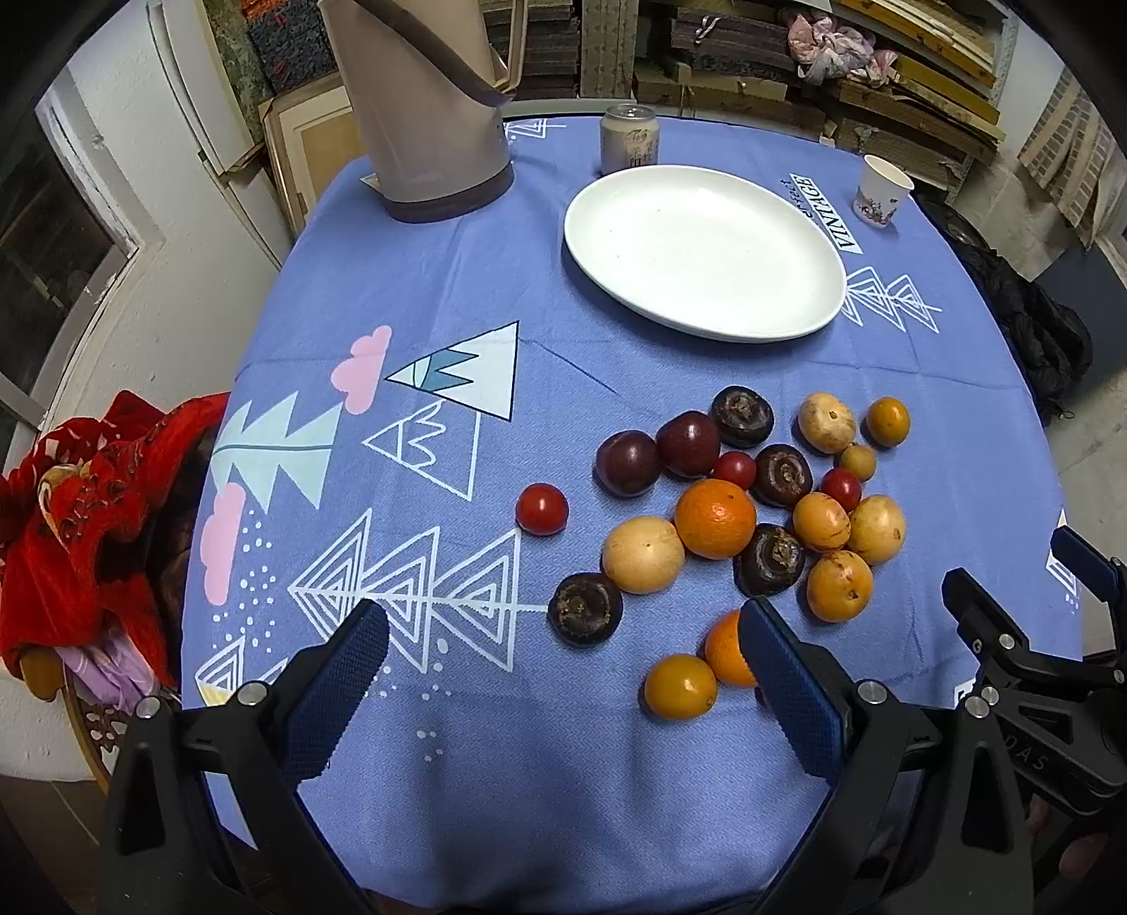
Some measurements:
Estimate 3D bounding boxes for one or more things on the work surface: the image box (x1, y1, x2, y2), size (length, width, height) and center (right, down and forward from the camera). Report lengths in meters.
orange fruit: [674, 479, 756, 560], [0.045, 0.041, 0.038], [0.085, 0.038, 0.237] m
pale yellow fruit: [602, 516, 685, 595], [0.043, 0.041, 0.029], [0.044, 0.056, 0.236] m
red cherry tomato: [516, 483, 569, 536], [0.028, 0.027, 0.023], [-0.012, 0.033, 0.254] m
orange fruit: [866, 397, 911, 447], [0.034, 0.033, 0.030], [0.242, -0.027, 0.261] m
pale yellow fruit: [798, 392, 857, 454], [0.042, 0.038, 0.026], [0.181, -0.024, 0.266] m

